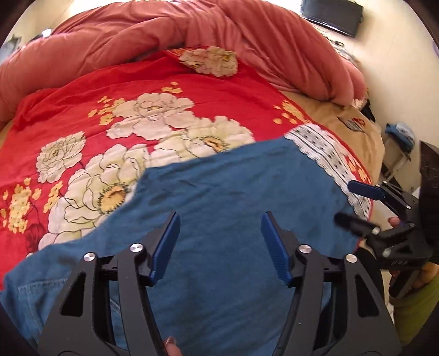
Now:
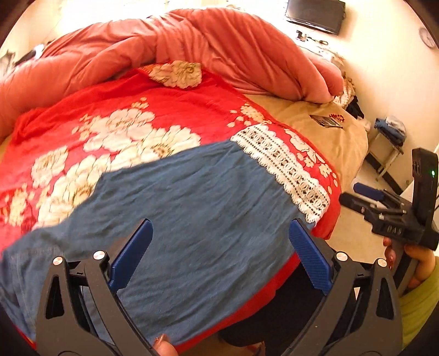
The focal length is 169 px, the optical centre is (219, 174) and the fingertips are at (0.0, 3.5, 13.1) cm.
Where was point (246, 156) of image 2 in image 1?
[305, 156]
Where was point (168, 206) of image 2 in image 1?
[248, 215]
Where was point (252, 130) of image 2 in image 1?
[305, 129]
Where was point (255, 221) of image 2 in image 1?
[326, 227]
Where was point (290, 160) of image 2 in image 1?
[342, 162]
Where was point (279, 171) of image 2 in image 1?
[335, 173]
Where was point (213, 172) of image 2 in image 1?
[282, 173]
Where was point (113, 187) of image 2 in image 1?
[164, 190]
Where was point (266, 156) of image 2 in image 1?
[323, 157]
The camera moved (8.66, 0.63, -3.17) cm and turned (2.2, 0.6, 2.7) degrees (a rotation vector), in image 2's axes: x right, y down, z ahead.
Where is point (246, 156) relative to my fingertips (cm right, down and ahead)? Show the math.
Match in image 1: (305, 156)
Lens distortion: too large to triangulate
Depth ≈ 27.1 cm
Right of the camera ≈ 4.5 cm
Down from the camera ≈ -3.0 cm
Offset = (right, down, depth) - fingertips = (4.5, -3.0, 27.1) - (0.0, 3.5, 13.1) = (4.5, -6.5, 14.0) cm
Between the fingers? no
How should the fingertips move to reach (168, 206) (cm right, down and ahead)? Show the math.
Match in image 1: (248, 215)
Lens distortion: small
Without the rotation = (248, 215) rotated by (-2.2, -0.6, -2.7) degrees = (249, 220)
Parallax in x = 249 - 168 = 81 px
Pixels from centre = 249 - 219 = 30 px
Depth = (focal length · move right - pixels from centre · move ahead) / parallax = (169 · 8.66 - 30 · (-3.17)) / 81 = (1463.54 - (-95.1)) / 81 = 1558.64 / 81 = 19.2 cm
Right of the camera ≈ -6.0 cm
Down from the camera ≈ 3.8 cm
Offset = (right, down, depth) - fingertips = (-6.0, 3.8, 19.2) - (0.0, 3.5, 13.1) = (-6.0, 0.3, 6.1) cm
Between the fingers? no
